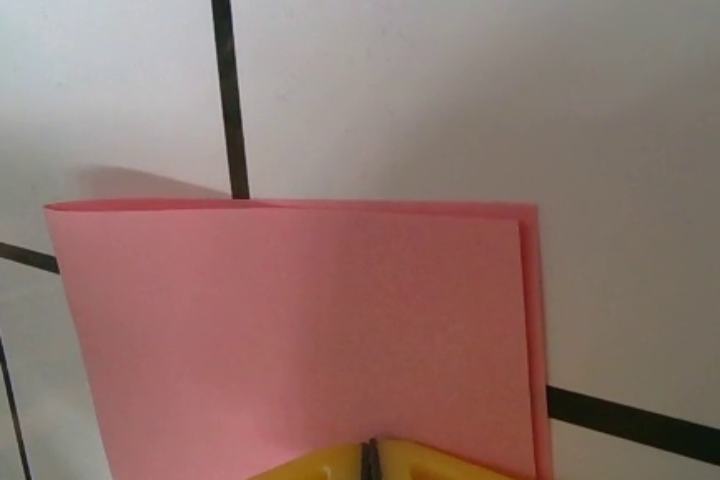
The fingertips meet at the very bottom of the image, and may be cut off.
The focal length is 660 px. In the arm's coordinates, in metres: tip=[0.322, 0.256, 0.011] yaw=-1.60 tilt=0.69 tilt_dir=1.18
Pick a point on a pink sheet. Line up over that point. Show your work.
Pink sheet: at (256, 333)
Where the gripper would land: (378, 470)
Offset right in the picture ≈ -0.022 m
Offset up in the picture ≈ 0.017 m
Picture right, in the arm's axes = (cos(yaw), sin(yaw)) = (cos(-1.60), sin(-1.60)) = (-0.029, -1.000)
Picture up, in the arm's axes = (-sin(yaw), cos(yaw)) = (1.000, -0.029)
Move = offset right × picture right + offset up × picture up = -0.022 × (-0.029, -1.000) + 0.017 × (1.000, -0.029) = (0.018, 0.022) m
Target = tip + move = (0.322, 0.256) + (0.018, 0.022) = (0.340, 0.278) m
Length of the move = √(0.018² + 0.022²) = 0.028 m
Lined up to begin with (within 0.02 m)? 0.028 ≥ 0.02, so no
